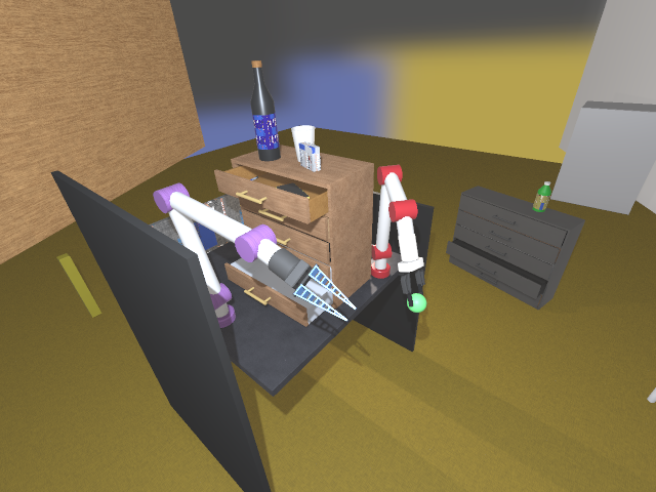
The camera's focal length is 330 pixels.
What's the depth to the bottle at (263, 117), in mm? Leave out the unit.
1054

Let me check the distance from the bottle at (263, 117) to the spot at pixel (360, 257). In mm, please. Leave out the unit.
575

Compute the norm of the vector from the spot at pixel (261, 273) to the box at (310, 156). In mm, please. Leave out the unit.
556

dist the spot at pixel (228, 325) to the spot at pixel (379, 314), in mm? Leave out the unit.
1030

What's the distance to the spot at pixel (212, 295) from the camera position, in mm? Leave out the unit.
1053

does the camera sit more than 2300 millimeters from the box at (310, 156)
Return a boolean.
false

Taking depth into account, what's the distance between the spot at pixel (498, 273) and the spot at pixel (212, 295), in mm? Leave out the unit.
1858

